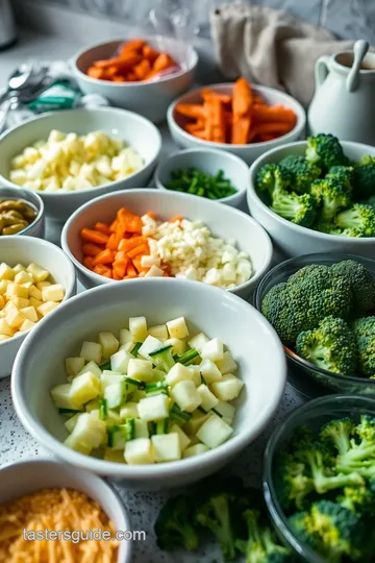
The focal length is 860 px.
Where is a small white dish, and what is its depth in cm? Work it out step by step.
Location: (236, 149)
Endpoints: (168, 124), (305, 121)
Apparent size = √((305 − 168)² + (124 − 121)²) = 137 px
Physical size ≈ 17.1 cm
Distance from the camera = focal length × physical size ÷ apparent size = 860 × 17.1 ÷ 137 = 107.3 cm
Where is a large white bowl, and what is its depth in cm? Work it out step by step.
Location: (155, 310)
Endpoints: (11, 374), (284, 360)
Apparent size = √((284 − 11)² + (374 − 360)²) = 273 px
Physical size ≈ 24.7 cm
Distance from the camera = focal length × physical size ÷ apparent size = 860 × 24.7 ÷ 273 = 77.8 cm
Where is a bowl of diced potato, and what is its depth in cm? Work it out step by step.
Location: (149, 381)
Endpoints: (11, 391), (284, 370)
Apparent size = √((284 − 11)² + (391 − 370)²) = 274 px
Physical size ≈ 24.3 cm
Distance from the camera = focal length × physical size ÷ apparent size = 860 × 24.3 ÷ 274 = 76.3 cm
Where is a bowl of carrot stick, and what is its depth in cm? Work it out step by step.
Location: (235, 119)
Endpoints: (167, 118), (305, 119)
Apparent size = √((305 − 167)² + (119 − 118)²) = 138 px
Physical size ≈ 17.4 cm
Distance from the camera = focal length × physical size ÷ apparent size = 860 × 17.4 ÷ 138 = 108.4 cm
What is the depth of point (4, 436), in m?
0.788
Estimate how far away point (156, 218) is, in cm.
95.4
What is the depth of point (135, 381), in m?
0.755
